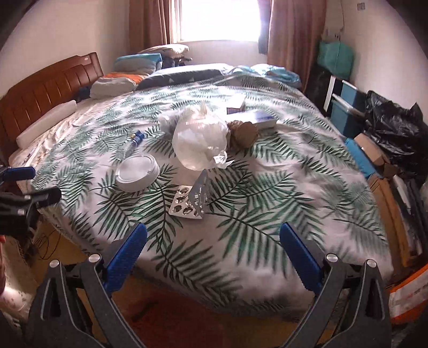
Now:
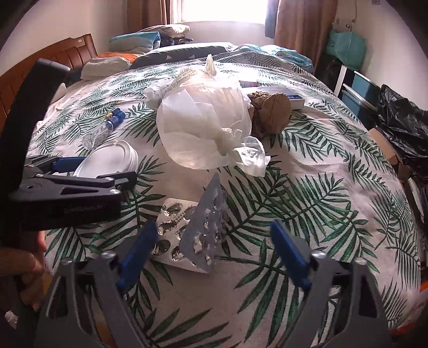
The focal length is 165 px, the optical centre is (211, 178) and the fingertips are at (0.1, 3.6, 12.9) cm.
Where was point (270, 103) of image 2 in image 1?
[241, 129]
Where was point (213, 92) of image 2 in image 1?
[204, 127]
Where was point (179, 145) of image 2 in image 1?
[186, 157]
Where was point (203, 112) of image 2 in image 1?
[198, 138]
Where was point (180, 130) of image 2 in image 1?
[186, 149]
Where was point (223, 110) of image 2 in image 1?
[209, 137]
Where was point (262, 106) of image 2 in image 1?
[236, 131]
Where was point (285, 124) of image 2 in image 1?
[254, 141]
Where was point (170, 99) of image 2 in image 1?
[180, 132]
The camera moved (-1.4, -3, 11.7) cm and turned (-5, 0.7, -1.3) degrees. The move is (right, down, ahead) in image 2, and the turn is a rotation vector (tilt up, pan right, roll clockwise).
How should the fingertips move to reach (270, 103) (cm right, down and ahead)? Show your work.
In image 1: (241, 129)
Lens distortion: too large to triangulate
Depth by eye ≈ 17.3 cm
Right of the camera ≈ 7.0 cm
Down from the camera ≈ -8.9 cm
From the fingertips = (right, down, depth) - fingertips = (7.0, -8.9, 17.3) - (0.1, 3.6, 12.9) = (6.9, -12.5, 4.4) cm
If I closed now, would that point be between the fingertips? no
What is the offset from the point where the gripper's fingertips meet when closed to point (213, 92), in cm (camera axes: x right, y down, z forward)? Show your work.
In image 1: (204, 127)
Lens distortion: too large to triangulate
Depth by eye ≈ 12.5 cm
Right of the camera ≈ 0.2 cm
Down from the camera ≈ -7.1 cm
From the fingertips = (right, down, depth) - fingertips = (0.2, -7.1, 12.5) - (0.1, 3.6, 12.9) = (0.1, -10.7, -0.4) cm
If I closed now, would that point be between the fingertips? no
